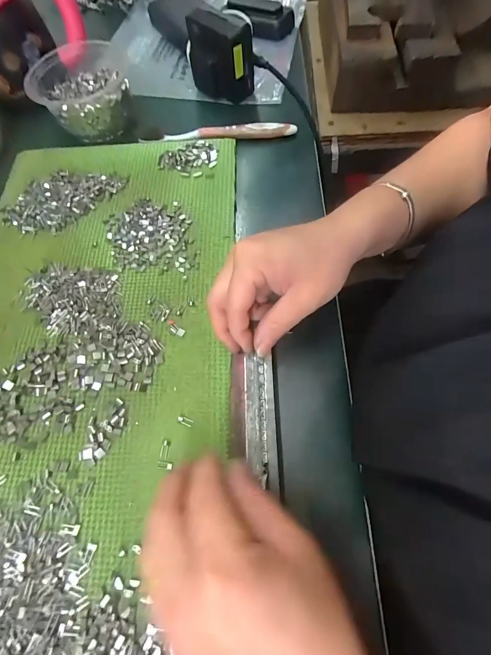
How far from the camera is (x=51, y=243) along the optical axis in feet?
1.044

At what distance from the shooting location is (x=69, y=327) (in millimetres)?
277

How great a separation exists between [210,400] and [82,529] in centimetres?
12.1

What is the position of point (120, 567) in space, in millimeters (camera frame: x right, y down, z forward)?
(-82, 158, 207)

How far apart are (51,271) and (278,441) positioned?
0.855 ft

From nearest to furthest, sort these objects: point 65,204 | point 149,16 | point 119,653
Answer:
point 119,653 < point 65,204 < point 149,16

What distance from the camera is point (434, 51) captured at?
342 mm

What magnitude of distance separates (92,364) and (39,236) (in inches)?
6.38

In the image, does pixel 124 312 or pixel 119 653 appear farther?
pixel 124 312

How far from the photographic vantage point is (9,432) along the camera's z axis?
0.246 metres

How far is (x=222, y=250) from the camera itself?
30.2 cm

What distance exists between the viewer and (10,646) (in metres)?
0.190

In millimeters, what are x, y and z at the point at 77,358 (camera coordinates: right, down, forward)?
(-141, 26, 263)

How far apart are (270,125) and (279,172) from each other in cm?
5.3

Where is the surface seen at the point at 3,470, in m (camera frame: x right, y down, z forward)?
(-0.182, 0.108, 0.237)

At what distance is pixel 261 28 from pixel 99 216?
363mm

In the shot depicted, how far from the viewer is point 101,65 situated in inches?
15.20

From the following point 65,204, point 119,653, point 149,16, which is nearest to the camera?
point 119,653

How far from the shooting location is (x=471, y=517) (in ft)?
0.433

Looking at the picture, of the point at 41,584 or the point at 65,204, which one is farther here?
the point at 65,204

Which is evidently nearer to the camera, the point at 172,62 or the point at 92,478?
the point at 92,478

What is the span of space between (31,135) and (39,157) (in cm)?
11.5

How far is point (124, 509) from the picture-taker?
222mm
